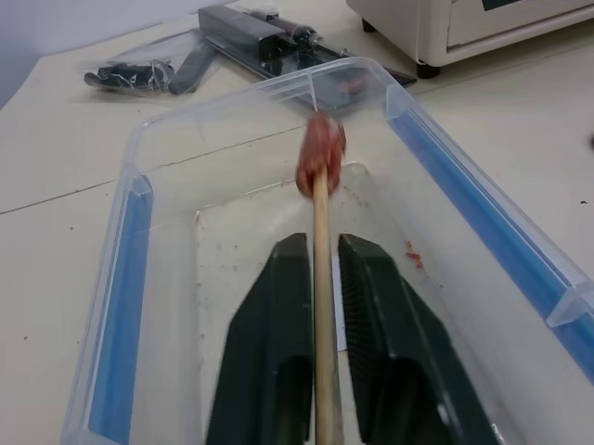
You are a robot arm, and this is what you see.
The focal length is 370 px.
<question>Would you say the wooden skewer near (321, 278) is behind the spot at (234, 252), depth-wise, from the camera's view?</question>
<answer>No</answer>
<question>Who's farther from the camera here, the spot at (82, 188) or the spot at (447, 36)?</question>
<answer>Farther: the spot at (82, 188)</answer>
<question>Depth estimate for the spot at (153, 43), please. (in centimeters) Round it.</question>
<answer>It's roughly 50 centimetres from the lens.</answer>
